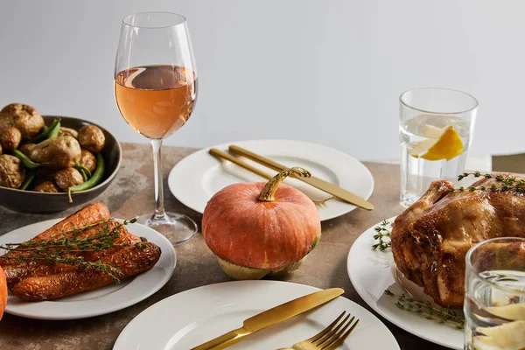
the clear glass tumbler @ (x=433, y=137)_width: 8.0 centimetres
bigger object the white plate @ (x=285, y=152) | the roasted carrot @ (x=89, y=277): the white plate
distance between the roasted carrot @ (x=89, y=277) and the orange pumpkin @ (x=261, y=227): 16.8 centimetres
